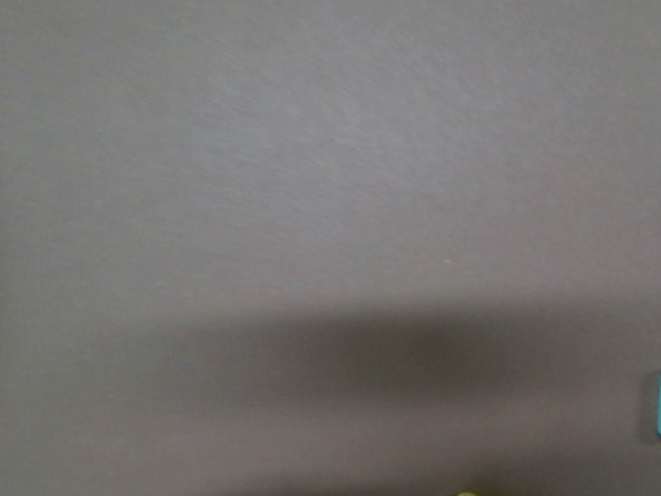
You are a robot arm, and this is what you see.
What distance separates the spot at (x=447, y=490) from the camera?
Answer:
about 0.206 m
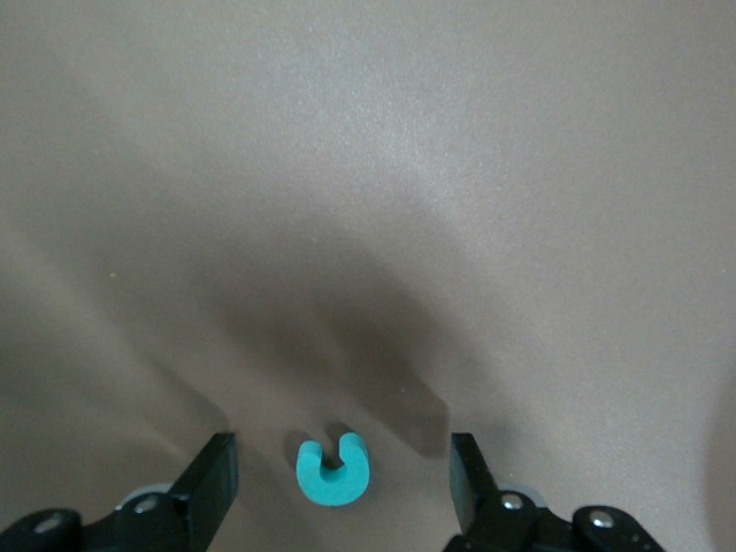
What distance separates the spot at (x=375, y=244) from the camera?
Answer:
about 0.144 m
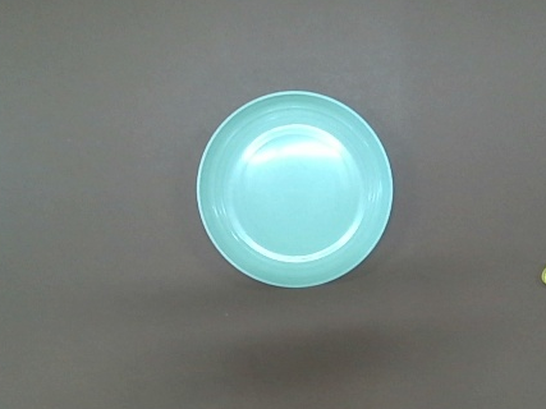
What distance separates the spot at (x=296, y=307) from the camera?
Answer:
about 0.534 m
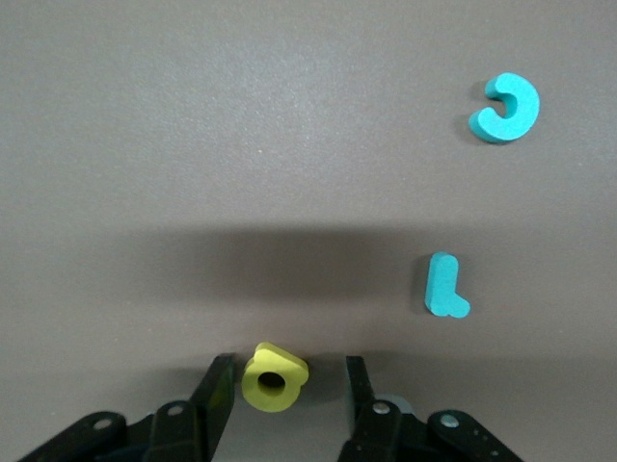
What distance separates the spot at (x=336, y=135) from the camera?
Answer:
about 0.147 m
